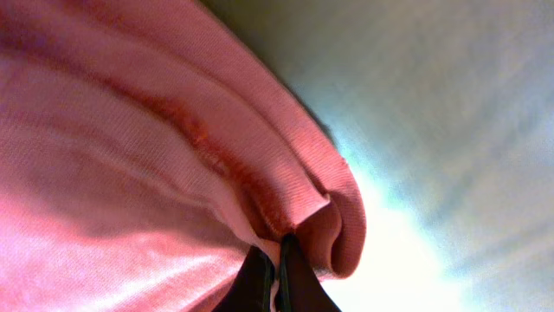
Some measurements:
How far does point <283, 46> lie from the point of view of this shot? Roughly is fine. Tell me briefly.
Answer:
From the viewpoint of this photo, point <283, 46> is 7 cm away.
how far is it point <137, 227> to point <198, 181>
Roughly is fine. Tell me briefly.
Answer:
Straight-line distance, point <137, 227> to point <198, 181>: 3 cm.
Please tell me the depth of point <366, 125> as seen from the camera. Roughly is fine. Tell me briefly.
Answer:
The depth of point <366, 125> is 8 cm.
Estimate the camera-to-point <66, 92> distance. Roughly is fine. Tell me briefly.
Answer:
In camera coordinates, point <66, 92> has a depth of 7 cm.
